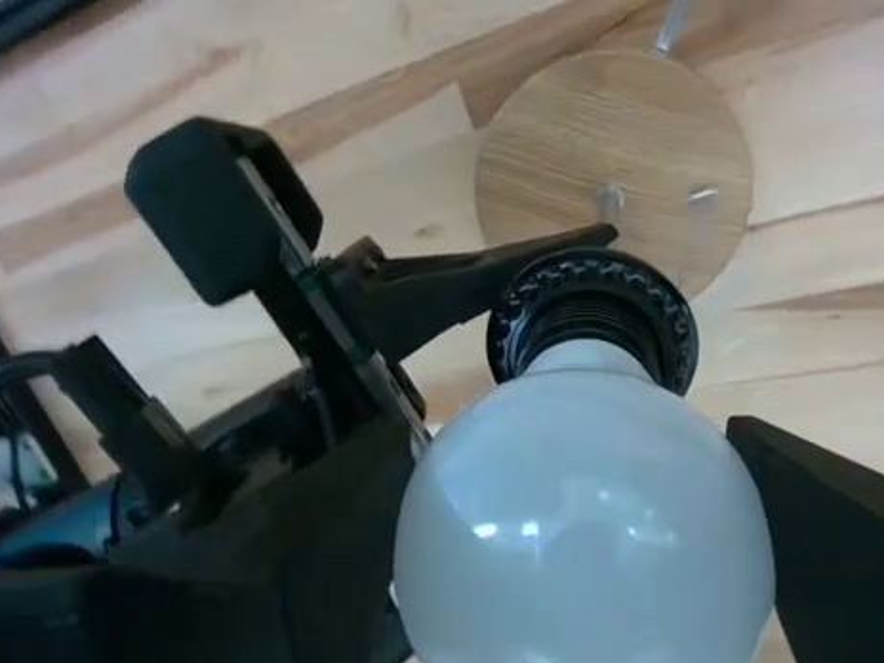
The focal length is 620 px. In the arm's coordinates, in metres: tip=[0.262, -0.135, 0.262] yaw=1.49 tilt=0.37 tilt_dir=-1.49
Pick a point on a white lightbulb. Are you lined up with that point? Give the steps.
White lightbulb: at (582, 534)
Going straight down, the gripper lands at: (721, 197)
Error right in the picture ≈ 0.008 m (measured parallel to the ground, though from here the point appears left of the landing spot)
Error up in the picture ≈ 0.006 m (measured parallel to the ground, though from here the point appears below the landing spot)
Picture right, in the arm's axes = (cos(yaw), sin(yaw)) = (cos(1.49), sin(1.49)) = (0.081, 0.997)
Picture up, in the arm's axes = (-sin(yaw), cos(yaw)) = (-0.997, 0.081)
Move = error right · picture right + error up · picture up = 0.008 · (0.081, 0.997) + 0.006 · (-0.997, 0.081) = (-0.005, 0.008) m
New position = tip + move = (0.262, -0.135) + (-0.005, 0.008) = (0.257, -0.127) m
Distance to move = √((-0.005)² + 0.008²) = 0.009 m
Lined up (within 0.02 m)? 0.009 < 0.02, so yes
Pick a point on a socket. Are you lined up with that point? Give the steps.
Socket: at (591, 326)
Going straight down, the gripper lands at: (721, 197)
Error right in the picture ≈ -0.011 m
Error up in the picture ≈ 0.005 m (measured parallel to the ground, though from here the point appears below the landing spot)
Picture right, in the arm's axes = (cos(yaw), sin(yaw)) = (cos(1.49), sin(1.49)) = (0.081, 0.997)
Picture up, in the arm's axes = (-sin(yaw), cos(yaw)) = (-0.997, 0.081)
Move = error right · picture right + error up · picture up = -0.011 · (0.081, 0.997) + 0.005 · (-0.997, 0.081) = (-0.006, -0.011) m
New position = tip + move = (0.262, -0.135) + (-0.006, -0.011) = (0.256, -0.146) m
Distance to move = √((-0.006)² + (-0.011)²) = 0.013 m
Lined up (within 0.02 m)? 0.013 < 0.02, so yes
